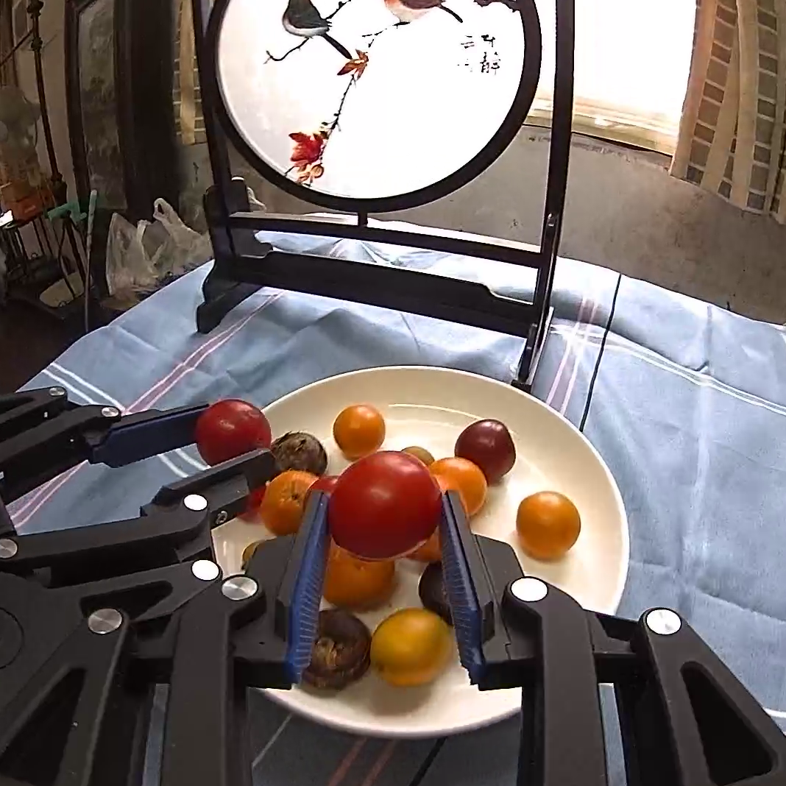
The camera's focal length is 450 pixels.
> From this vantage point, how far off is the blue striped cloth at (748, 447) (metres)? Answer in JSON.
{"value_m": 0.296}
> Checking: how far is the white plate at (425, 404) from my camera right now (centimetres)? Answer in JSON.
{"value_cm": 33.5}
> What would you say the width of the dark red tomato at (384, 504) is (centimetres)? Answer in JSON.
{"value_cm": 2.9}
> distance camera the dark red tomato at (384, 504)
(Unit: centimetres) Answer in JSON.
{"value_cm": 10.9}
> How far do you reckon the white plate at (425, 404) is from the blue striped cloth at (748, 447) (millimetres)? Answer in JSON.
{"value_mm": 288}
